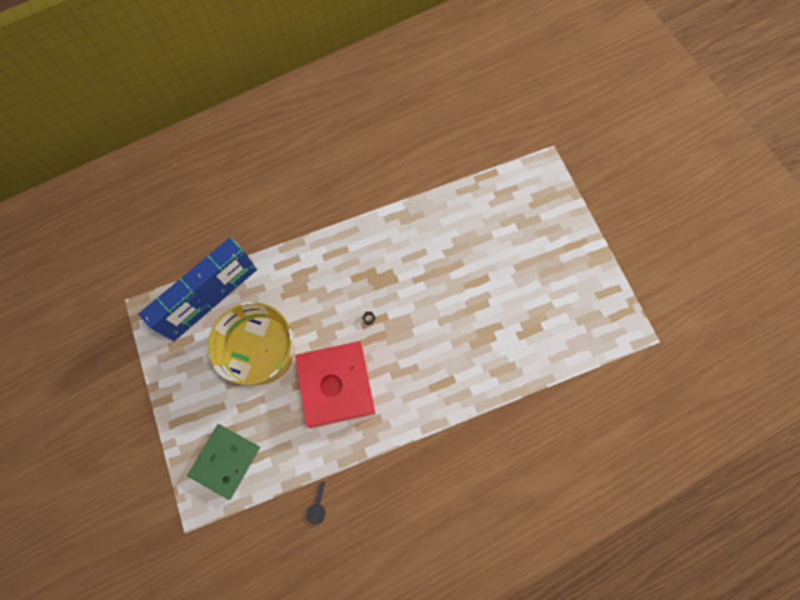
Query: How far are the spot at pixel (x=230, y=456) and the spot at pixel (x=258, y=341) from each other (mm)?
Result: About 147 millimetres.
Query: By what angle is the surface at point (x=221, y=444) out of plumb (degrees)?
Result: About 90 deg.
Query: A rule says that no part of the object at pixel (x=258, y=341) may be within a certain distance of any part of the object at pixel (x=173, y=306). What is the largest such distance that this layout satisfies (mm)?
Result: About 38 millimetres.
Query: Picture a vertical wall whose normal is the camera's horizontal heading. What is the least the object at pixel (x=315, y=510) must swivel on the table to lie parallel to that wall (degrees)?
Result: About 78 deg.
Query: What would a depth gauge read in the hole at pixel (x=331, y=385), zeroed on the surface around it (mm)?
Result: About 21 millimetres.
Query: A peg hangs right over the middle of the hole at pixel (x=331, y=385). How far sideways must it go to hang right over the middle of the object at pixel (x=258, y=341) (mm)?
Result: About 110 millimetres.
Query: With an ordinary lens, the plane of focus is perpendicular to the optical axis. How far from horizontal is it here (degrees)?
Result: About 17 deg.
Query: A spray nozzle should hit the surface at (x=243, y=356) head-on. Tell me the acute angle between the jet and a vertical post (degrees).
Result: About 0 deg.
